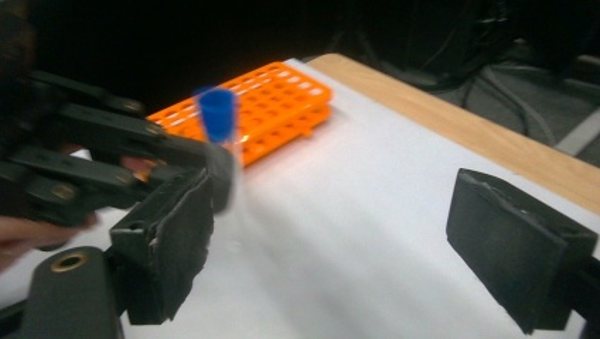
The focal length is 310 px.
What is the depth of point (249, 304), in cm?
25.6
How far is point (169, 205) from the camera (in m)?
0.071
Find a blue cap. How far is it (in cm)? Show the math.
Pixel: (217, 102)
Endpoints: (216, 88), (216, 141)
Apparent size = 141 − 88 = 53 px
Actual size ≈ 2.2 cm
Depth = focal length × actual size / apparent size = 310 × 2.2 / 53 = 12.9 cm
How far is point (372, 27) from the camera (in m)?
1.422
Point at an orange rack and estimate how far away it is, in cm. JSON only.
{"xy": [283, 98], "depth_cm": 38.3}
